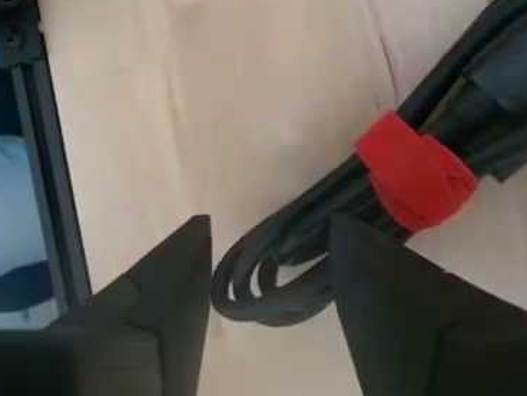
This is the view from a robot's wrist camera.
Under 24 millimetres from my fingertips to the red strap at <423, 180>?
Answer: No
